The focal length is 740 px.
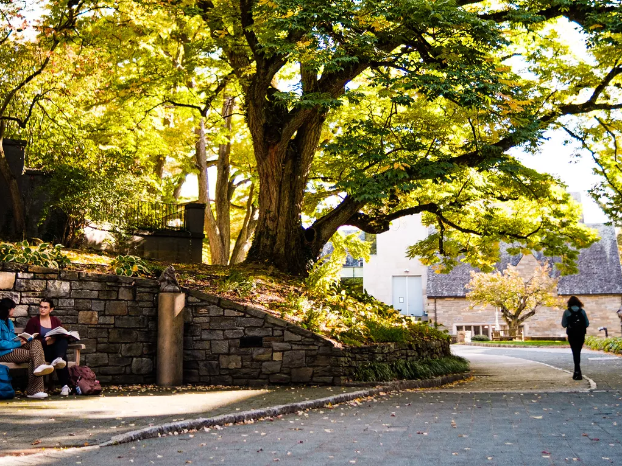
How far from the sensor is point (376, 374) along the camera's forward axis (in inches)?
481

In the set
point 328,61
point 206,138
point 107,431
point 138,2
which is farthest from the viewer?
point 206,138

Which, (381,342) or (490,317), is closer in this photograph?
(381,342)

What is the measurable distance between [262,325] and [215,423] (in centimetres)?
433

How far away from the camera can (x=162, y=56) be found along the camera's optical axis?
19320 mm

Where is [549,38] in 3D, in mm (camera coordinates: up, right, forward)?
(4533, 5563, 17230)

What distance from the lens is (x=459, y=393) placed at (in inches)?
468

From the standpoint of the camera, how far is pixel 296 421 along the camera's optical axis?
316 inches

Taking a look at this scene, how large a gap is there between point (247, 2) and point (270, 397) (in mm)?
7746

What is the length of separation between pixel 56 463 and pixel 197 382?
20.6 ft

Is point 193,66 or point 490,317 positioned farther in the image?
point 490,317

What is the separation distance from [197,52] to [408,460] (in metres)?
12.4

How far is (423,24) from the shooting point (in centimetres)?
1146

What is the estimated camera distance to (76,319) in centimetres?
1113

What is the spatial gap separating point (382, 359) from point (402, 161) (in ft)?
11.7

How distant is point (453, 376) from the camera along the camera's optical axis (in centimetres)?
1547

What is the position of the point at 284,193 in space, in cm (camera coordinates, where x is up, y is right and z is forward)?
(87, -58, 1608)

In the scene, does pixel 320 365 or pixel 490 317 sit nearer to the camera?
pixel 320 365

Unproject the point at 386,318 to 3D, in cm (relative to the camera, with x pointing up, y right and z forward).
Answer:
(-182, 161, 1575)

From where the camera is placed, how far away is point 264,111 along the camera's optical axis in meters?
15.2

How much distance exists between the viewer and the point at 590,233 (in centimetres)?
2042

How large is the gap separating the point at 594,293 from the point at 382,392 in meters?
36.1

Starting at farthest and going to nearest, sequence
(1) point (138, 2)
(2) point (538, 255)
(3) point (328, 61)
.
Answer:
(2) point (538, 255) > (1) point (138, 2) > (3) point (328, 61)
